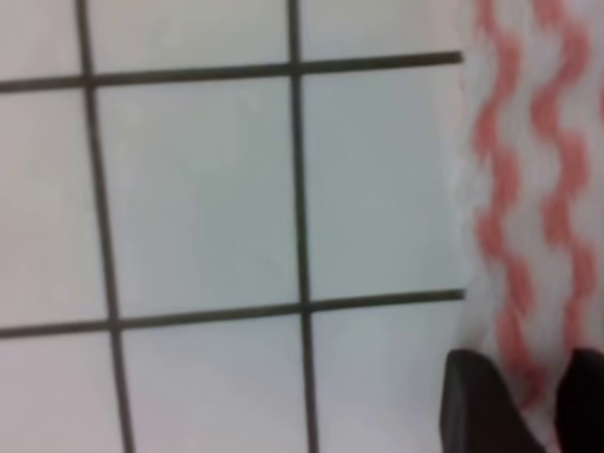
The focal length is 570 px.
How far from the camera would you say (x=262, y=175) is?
124mm

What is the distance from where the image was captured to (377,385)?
0.449 ft

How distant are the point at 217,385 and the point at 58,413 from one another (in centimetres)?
3.8

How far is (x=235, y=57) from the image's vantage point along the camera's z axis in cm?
11.8

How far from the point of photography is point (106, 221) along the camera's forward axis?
12.5 cm

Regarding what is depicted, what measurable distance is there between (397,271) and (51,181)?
0.255 ft

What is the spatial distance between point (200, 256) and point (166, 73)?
3.9cm

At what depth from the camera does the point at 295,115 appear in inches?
4.77

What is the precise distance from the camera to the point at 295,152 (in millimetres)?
123

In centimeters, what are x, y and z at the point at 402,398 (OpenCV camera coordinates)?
(2.6, 3.7, 13.8)

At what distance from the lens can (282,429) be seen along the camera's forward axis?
13.9 cm

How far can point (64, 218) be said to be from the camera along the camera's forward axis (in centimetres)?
12.5

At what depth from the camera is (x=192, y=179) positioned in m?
0.124

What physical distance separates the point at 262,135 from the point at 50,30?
4.7 centimetres

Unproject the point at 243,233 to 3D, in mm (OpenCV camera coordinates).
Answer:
(-11, -2, 127)

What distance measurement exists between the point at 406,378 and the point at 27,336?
3.45 inches

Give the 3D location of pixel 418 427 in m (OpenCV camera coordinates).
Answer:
(0.031, 0.045, 0.139)

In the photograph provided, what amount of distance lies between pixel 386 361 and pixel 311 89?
6.5 cm
